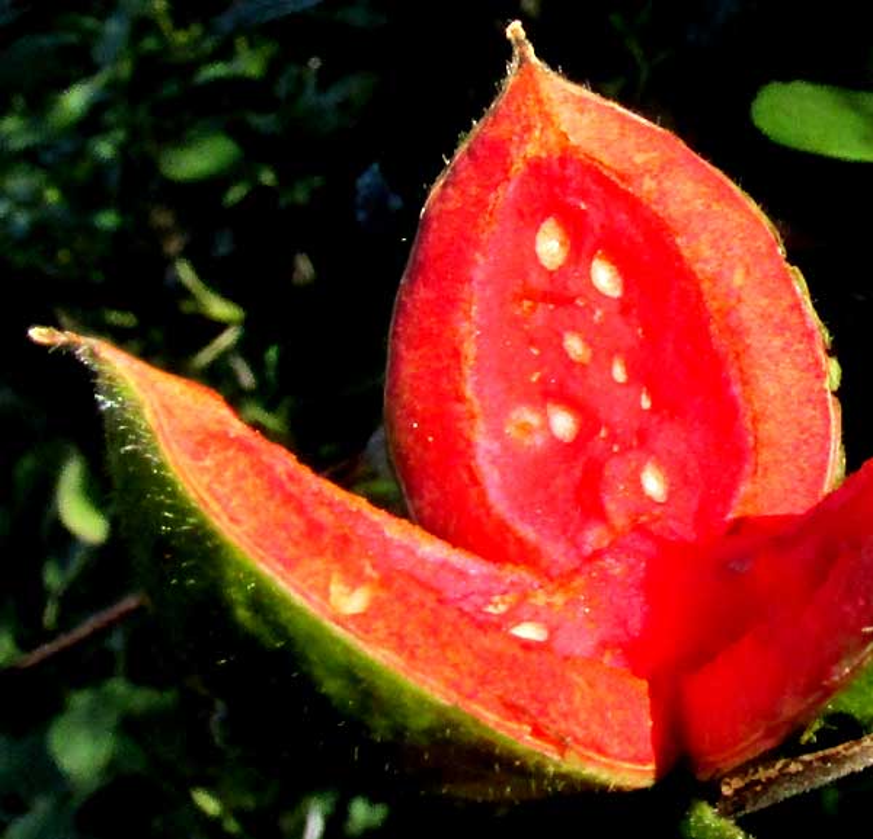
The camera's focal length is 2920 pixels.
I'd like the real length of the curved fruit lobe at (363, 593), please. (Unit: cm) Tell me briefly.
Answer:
The longest visible dimension of the curved fruit lobe at (363, 593) is 5.5 centimeters.
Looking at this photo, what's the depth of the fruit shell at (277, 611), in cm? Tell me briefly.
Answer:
Looking through the camera, the fruit shell at (277, 611) is about 20.8 centimeters away.
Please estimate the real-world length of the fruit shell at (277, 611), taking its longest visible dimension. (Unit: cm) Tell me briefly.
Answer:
Taking its longest dimension, the fruit shell at (277, 611) measures about 5.5 centimeters.
